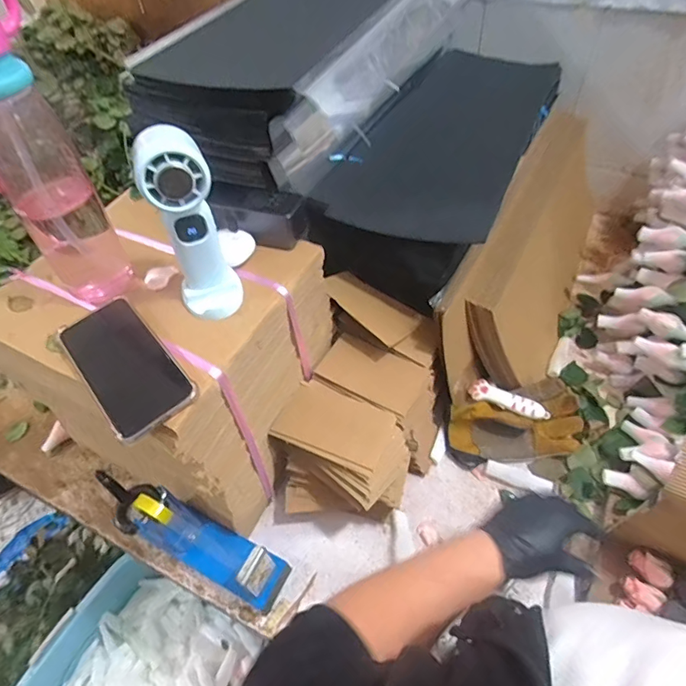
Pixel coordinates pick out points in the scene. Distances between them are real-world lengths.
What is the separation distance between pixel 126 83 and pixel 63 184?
0.194 m

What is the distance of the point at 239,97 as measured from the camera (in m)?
0.502

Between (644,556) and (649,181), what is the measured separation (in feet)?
2.352

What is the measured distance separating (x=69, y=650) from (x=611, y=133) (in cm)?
157.3

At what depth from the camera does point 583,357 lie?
78.8 cm

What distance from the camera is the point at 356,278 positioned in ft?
2.271

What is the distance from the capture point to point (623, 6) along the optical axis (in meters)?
0.728

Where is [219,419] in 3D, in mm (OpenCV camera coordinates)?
(-129, 80, 480)

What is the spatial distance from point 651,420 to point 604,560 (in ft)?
0.765

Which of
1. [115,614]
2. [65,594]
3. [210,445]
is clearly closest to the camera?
[210,445]

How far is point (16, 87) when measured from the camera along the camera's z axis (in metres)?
0.361

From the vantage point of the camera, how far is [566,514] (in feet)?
1.466

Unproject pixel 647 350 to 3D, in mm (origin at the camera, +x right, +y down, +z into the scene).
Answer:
(441, 12, 666)

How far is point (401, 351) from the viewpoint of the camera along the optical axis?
0.635 meters

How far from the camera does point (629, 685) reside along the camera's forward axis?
0.215m

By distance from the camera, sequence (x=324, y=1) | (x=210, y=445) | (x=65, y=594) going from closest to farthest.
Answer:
(x=210, y=445), (x=324, y=1), (x=65, y=594)

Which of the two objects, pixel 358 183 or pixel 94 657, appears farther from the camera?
pixel 94 657

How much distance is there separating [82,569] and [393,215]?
4.407 feet

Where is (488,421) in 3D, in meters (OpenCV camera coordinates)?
(0.223, 0.121, 0.708)

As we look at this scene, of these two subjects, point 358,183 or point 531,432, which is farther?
point 358,183

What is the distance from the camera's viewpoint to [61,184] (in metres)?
0.430

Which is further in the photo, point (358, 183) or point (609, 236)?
point (609, 236)

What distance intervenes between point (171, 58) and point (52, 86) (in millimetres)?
302
